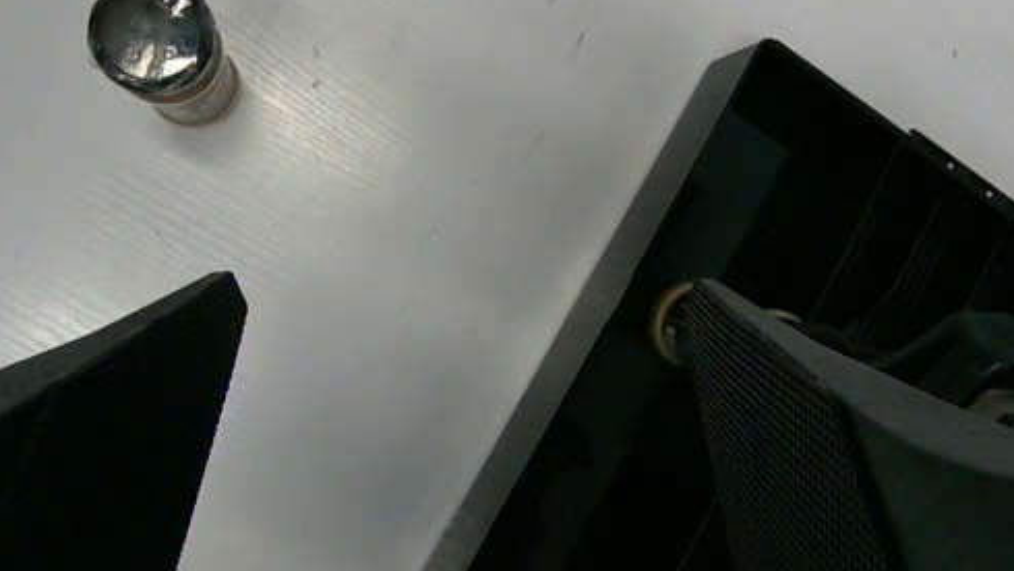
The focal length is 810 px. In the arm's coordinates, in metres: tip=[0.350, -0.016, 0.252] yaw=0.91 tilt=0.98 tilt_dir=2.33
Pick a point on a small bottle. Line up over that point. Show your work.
Small bottle: pixel (156, 44)
Going straight down, the gripper lands at: (372, 270)
Offset right in the picture: about -0.080 m
Offset up in the picture: about 0.076 m
Picture right, in the arm's axes = (cos(yaw), sin(yaw)) = (cos(0.91), sin(0.91)) = (0.614, 0.790)
Picture up, in the arm's axes = (-sin(yaw), cos(yaw)) = (-0.790, 0.614)
Move = offset right * picture right + offset up * picture up = -0.080 * (0.614, 0.790) + 0.076 * (-0.790, 0.614) = (-0.109, -0.017) m
Target = tip + move = (0.350, -0.016) + (-0.109, -0.017) = (0.241, -0.033) m
Distance to move = sqrt((-0.109)^2 + (-0.017)^2) = 0.110 m
Lined up to begin with (within 0.02 m)? 0.110 >= 0.02, so no
